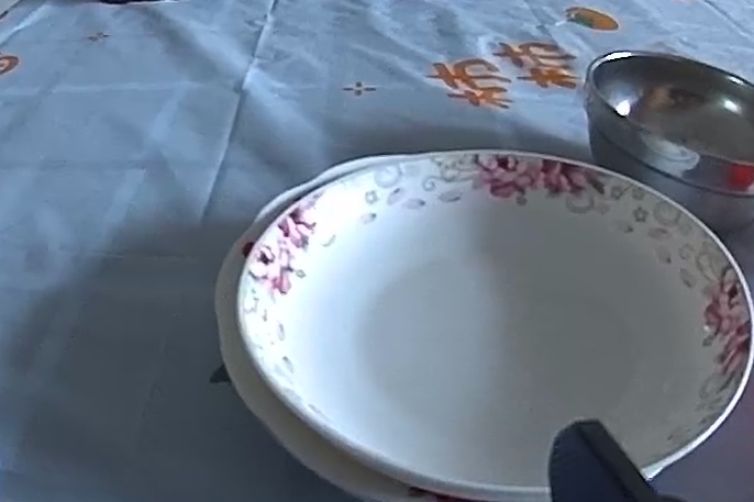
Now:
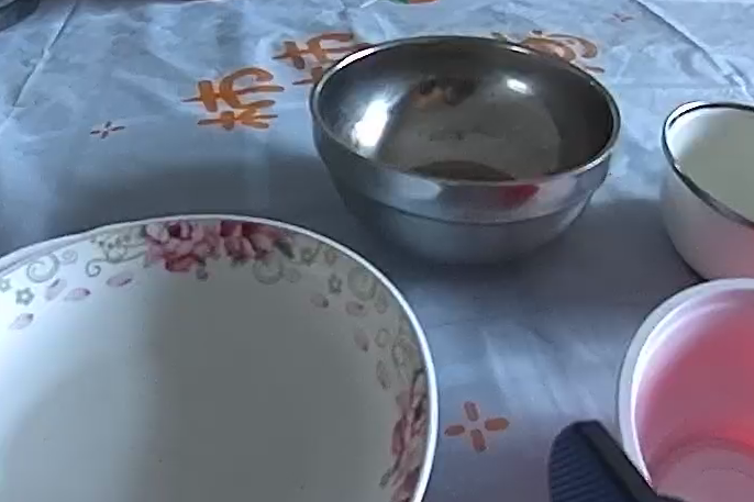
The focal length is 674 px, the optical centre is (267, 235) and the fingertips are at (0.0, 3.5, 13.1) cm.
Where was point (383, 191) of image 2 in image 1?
[653, 157]
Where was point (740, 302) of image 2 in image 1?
out of view
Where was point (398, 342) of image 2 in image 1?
[702, 253]
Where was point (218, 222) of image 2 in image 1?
[540, 160]
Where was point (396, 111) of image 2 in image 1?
[635, 108]
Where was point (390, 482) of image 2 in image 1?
[715, 342]
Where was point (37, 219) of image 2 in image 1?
[318, 152]
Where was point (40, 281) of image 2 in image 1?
[384, 187]
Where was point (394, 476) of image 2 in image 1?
[717, 337]
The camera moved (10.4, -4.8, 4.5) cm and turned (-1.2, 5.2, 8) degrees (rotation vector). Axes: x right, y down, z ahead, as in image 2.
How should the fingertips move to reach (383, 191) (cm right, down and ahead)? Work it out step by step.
Same point in image 1: (653, 157)
Lens distortion: too large to triangulate
Depth by eye ≈ 23.9 cm
Right of the camera = (x - centre x) * depth / focal length = (383 - 267) * 23.9 / 674 = 4.1 cm
Down from the camera = (y - centre y) * depth / focal length = (191 - 235) * 23.9 / 674 = -1.6 cm
Offset = (right, down, depth) - fingertips = (4.1, -1.6, 23.9) - (0.0, 3.5, 13.1) = (4.1, -5.1, 10.8) cm
Between the fingers? no
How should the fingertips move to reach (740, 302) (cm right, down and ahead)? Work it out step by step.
Same point in image 1: out of view, so can't triangulate
Depth by eye ≈ 17.7 cm
Right of the camera ≈ 15.2 cm
Down from the camera ≈ 2.1 cm
Offset = (right, down, depth) - fingertips = (15.2, 2.1, 17.7) - (0.0, 3.5, 13.1) = (15.2, -1.4, 4.6) cm
Between the fingers? no
